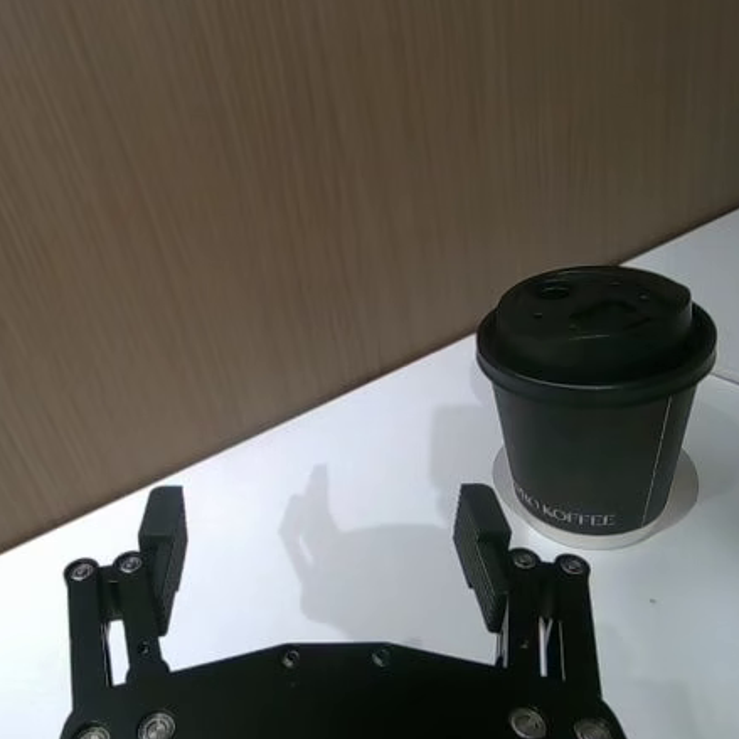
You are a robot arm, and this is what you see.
For a two-finger grasp, how wide is the cup in inches? Number only.
Answer:
3.2
I'd like the distance from the camera to the cup. (in inches) Number only.
Answer:
8.7
